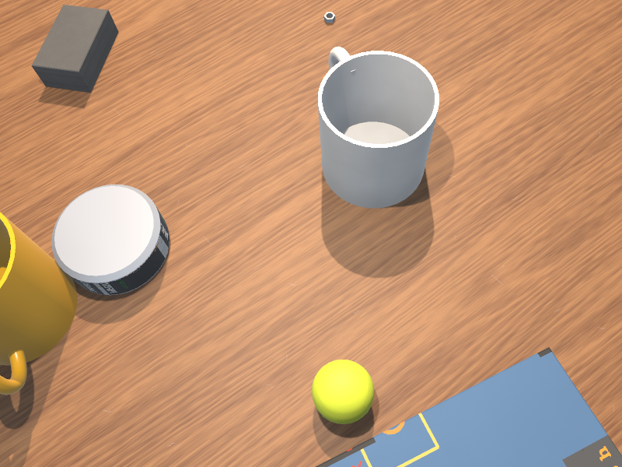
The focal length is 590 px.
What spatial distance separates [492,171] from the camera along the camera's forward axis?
19.51 inches

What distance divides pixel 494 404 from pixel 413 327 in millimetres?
99

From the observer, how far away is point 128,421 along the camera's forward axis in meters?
0.422

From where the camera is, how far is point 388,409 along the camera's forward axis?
41.6cm

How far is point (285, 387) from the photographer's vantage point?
426mm

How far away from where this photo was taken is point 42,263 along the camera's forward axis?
415 mm

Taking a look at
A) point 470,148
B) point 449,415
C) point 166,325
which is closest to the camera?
point 449,415

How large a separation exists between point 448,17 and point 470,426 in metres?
0.398

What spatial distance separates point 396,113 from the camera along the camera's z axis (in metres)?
0.499

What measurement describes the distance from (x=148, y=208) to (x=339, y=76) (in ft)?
0.590

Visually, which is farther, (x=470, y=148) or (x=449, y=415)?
(x=470, y=148)

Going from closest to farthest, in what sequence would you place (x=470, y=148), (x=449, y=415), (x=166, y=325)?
(x=449, y=415), (x=166, y=325), (x=470, y=148)

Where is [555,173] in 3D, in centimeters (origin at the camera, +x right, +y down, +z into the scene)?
(20.5, -5.0, 49.1)

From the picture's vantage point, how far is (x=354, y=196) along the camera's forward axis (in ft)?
1.562

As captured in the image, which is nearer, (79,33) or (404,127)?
(404,127)

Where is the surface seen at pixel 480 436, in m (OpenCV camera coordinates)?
(0.100, 0.120, 0.346)

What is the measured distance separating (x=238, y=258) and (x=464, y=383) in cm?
19.7

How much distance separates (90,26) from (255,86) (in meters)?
0.166

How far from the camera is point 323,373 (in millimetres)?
394

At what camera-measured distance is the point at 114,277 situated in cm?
43.6

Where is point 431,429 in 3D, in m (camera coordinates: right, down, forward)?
(0.072, 0.117, 0.349)

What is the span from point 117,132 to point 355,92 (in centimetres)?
22.1
